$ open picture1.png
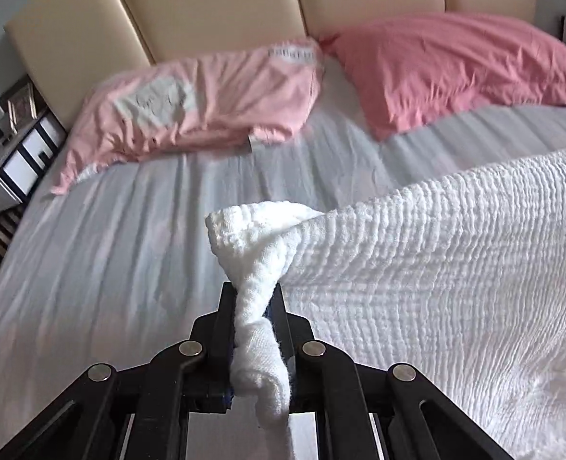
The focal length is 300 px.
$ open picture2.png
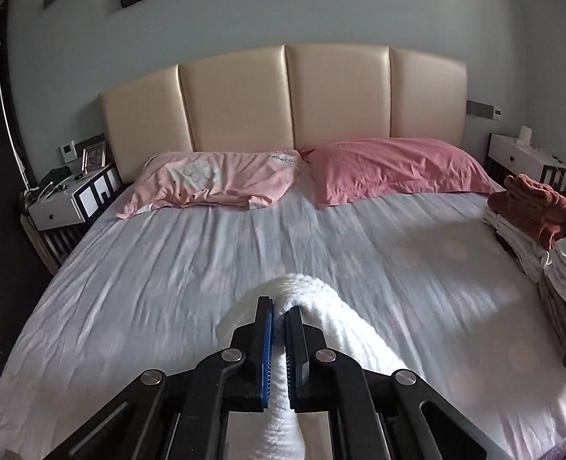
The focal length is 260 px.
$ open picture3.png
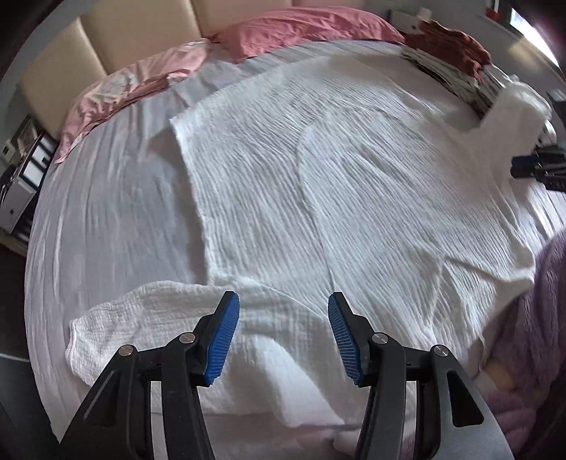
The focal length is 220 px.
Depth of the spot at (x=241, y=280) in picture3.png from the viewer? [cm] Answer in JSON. {"answer_cm": 23.5}
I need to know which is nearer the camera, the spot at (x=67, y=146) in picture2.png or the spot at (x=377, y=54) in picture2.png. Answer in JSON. {"answer": "spot at (x=377, y=54) in picture2.png"}
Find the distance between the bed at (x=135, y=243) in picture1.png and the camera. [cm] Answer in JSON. {"answer_cm": 45.9}
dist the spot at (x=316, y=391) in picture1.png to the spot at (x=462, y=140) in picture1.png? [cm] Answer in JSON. {"answer_cm": 59.3}
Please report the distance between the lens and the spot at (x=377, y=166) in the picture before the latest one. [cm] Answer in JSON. {"answer_cm": 84.4}
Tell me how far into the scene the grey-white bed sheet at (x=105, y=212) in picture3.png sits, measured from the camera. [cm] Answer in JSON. {"answer_cm": 30.3}
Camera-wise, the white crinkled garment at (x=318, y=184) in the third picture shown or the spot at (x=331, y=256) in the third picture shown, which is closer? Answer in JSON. {"answer": "spot at (x=331, y=256) in the third picture shown"}
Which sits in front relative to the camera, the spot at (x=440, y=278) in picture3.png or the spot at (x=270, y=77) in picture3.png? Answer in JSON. {"answer": "spot at (x=440, y=278) in picture3.png"}
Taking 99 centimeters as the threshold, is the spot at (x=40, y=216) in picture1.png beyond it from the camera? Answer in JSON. {"answer": false}
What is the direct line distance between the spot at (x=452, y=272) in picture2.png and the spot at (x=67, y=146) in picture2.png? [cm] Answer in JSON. {"answer_cm": 192.3}
